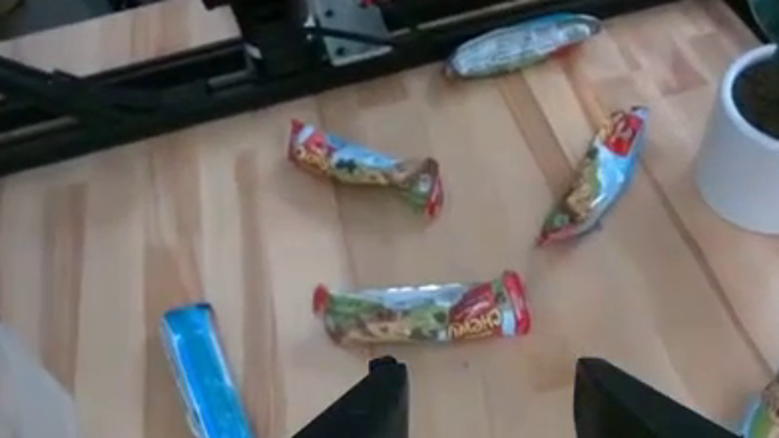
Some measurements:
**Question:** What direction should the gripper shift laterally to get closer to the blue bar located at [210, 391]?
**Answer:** left

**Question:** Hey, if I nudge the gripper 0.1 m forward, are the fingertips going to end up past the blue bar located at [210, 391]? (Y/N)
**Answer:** N

